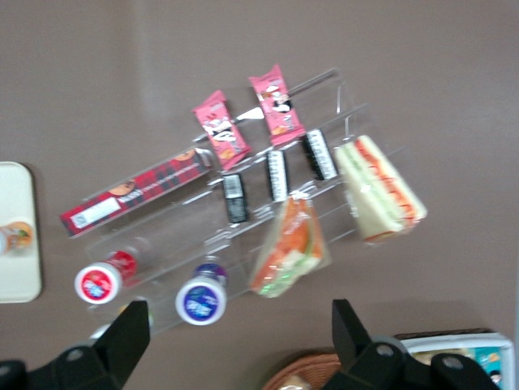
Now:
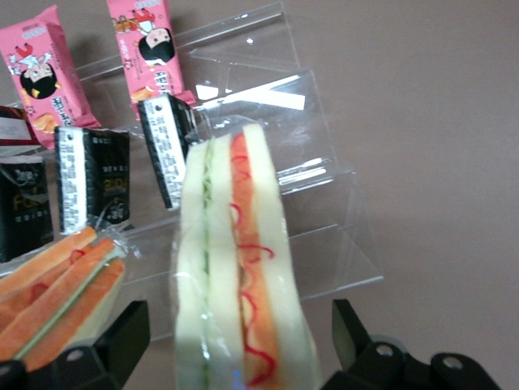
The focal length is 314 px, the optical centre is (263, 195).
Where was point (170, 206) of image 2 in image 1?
[323, 179]
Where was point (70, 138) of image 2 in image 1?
[274, 155]
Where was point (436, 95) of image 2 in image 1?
[428, 102]
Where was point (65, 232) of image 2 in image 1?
[276, 200]
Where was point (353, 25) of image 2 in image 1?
[375, 71]
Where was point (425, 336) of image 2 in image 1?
[448, 244]
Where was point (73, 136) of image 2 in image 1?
[276, 154]
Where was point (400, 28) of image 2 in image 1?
[401, 68]
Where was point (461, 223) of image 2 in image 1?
[455, 172]
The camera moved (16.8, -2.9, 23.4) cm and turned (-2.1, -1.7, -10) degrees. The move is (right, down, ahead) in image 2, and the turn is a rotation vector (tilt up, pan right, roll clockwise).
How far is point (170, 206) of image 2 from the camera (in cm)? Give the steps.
In image 1: (323, 179)
Lens distortion: small
Corrected for the turn = (323, 179) rotated by (2.1, 1.7, 10) degrees = (336, 179)
Shift in x = 336 - 170 = 166 px
Pixels from centre = 336 - 263 = 73 px
Depth = (focal length × move right - pixels from centre × move ahead) / shift = (314 × 16.8 - 73 × 23.4) / 166 = (5275.2 - 1708.2) / 166 = 3567 / 166 = 21.5 cm
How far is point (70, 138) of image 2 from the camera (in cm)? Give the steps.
In image 1: (274, 155)
Lens distortion: small
Corrected for the turn = (274, 155) rotated by (2.1, 1.7, 10) degrees = (291, 147)
Shift in x = 291 - 70 = 221 px
Pixels from centre = 291 - 263 = 28 px
Depth = (focal length × move right - pixels from centre × move ahead) / shift = (314 × 16.8 - 28 × 23.4) / 221 = (5275.2 - 655.2) / 221 = 4620 / 221 = 20.9 cm
